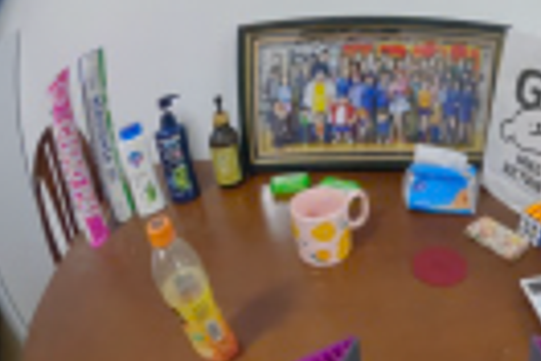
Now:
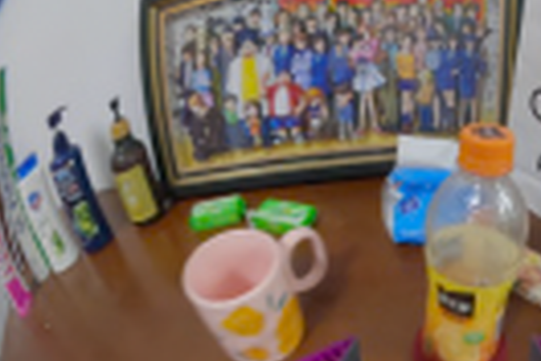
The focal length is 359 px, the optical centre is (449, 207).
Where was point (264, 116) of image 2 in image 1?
[328, 123]
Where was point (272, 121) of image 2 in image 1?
[333, 126]
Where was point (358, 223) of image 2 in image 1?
[386, 197]
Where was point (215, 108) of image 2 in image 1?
[292, 113]
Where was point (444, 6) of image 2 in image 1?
[452, 59]
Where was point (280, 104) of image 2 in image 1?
[340, 116]
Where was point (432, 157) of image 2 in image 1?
[436, 158]
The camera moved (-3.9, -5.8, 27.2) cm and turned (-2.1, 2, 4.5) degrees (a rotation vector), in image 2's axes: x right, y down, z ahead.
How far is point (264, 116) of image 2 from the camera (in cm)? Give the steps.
Same point in image 1: (328, 123)
Lens distortion: too large to triangulate
Estimated depth ≈ 47.4 cm
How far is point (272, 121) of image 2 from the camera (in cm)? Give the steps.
Same point in image 1: (333, 126)
Lens distortion: too large to triangulate
Estimated depth ≈ 48.0 cm
